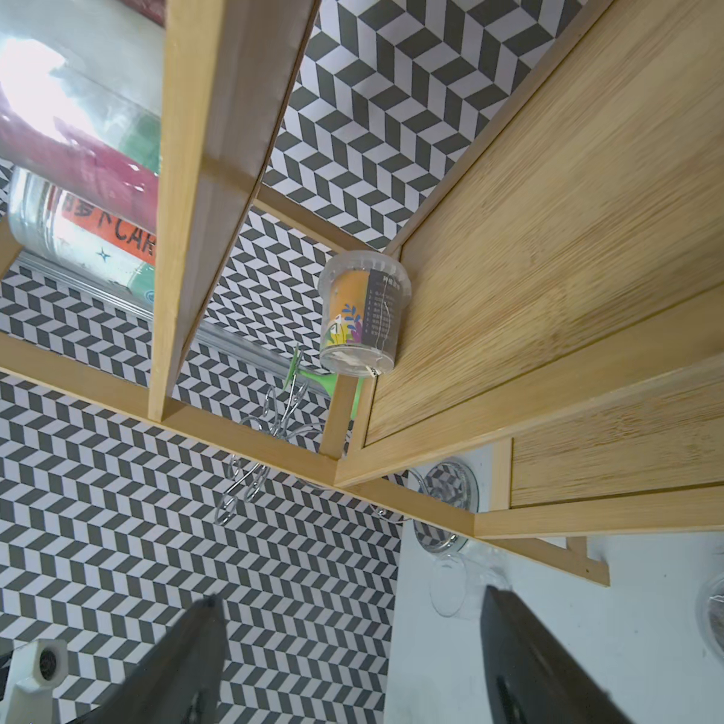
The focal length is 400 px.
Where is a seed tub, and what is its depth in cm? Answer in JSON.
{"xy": [363, 314], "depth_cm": 26.5}
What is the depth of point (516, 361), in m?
0.166
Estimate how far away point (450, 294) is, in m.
0.240
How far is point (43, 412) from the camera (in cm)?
65.3
